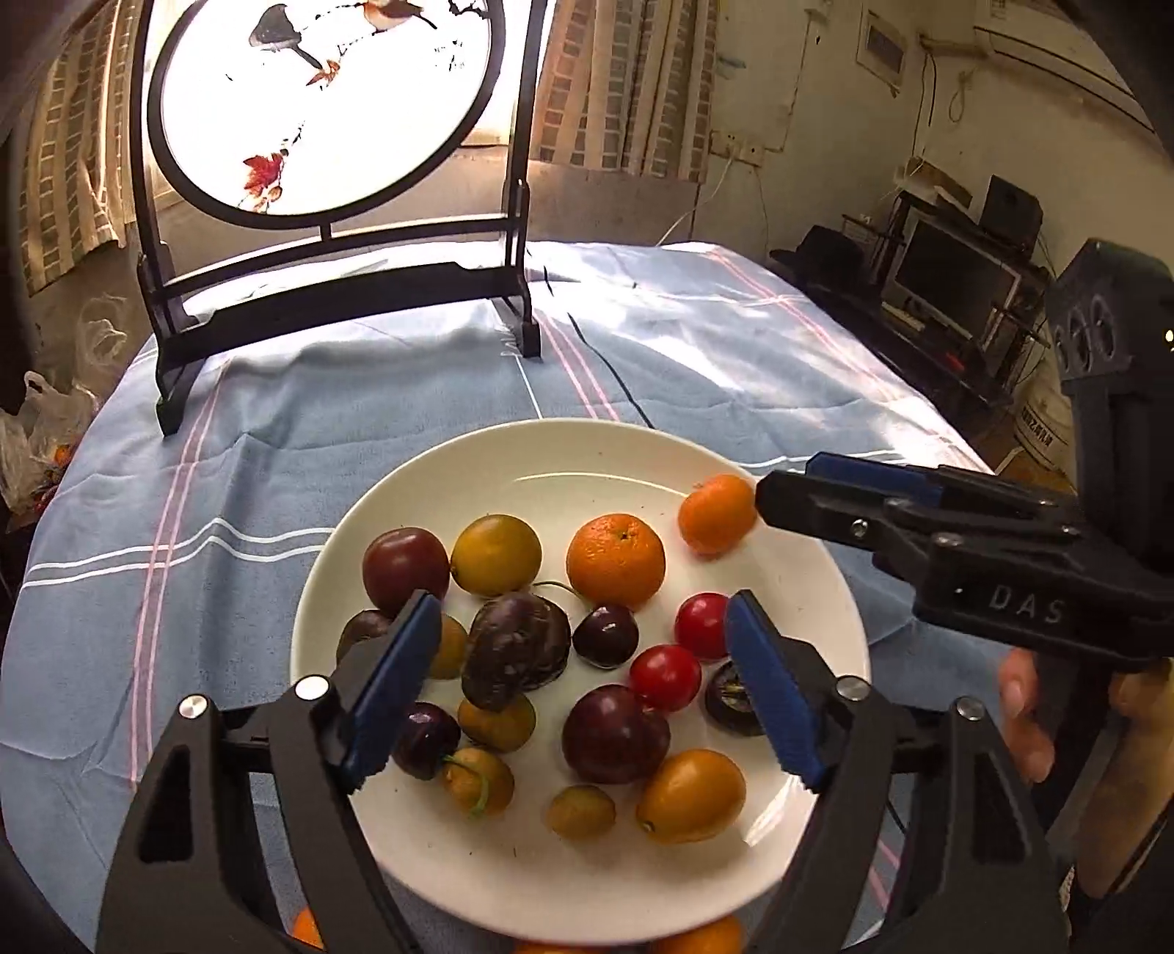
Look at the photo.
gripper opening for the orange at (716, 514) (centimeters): 4.5
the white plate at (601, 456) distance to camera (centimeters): 26.1
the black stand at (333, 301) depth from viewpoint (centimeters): 33.5
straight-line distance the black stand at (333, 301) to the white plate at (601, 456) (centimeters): 28.4
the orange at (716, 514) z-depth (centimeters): 21.1
